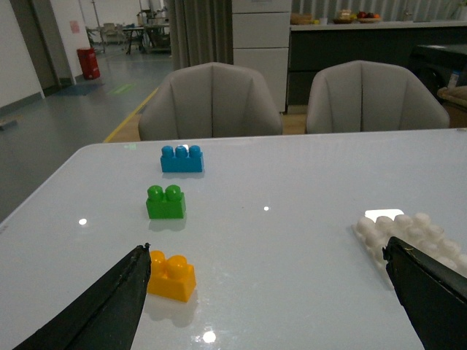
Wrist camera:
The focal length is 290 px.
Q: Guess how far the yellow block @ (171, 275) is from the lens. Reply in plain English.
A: 14.3 in or so.
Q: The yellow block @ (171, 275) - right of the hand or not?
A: no
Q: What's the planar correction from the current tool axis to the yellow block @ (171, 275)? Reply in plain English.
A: It's 3.4 in left and 8.6 in down.
